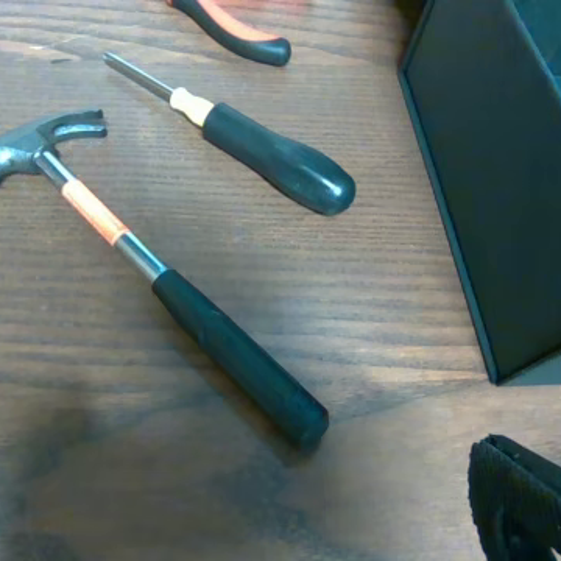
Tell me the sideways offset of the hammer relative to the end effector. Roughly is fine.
Left 9 cm
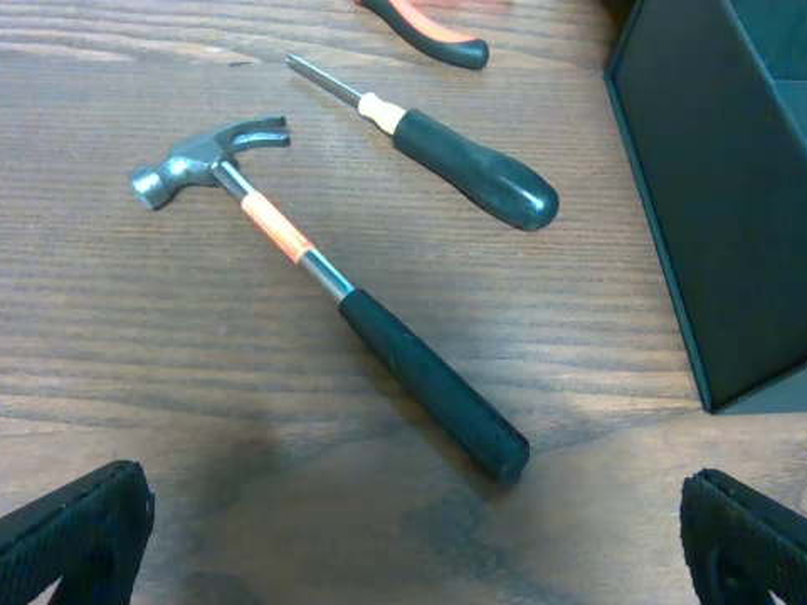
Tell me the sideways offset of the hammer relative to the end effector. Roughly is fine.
Left 9 cm
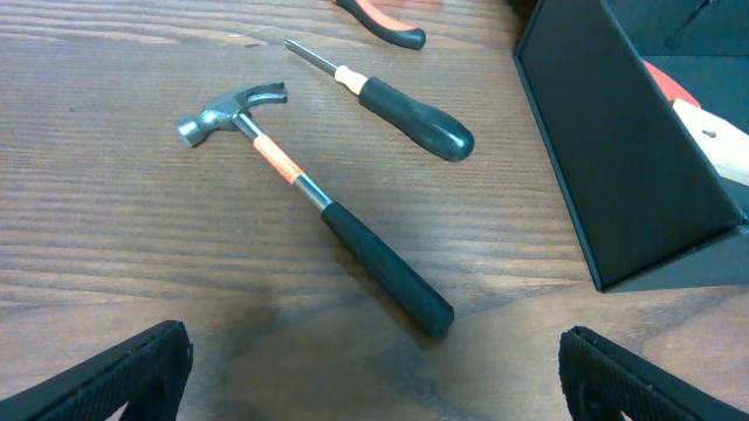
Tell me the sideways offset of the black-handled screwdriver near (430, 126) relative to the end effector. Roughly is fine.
Right 3 cm
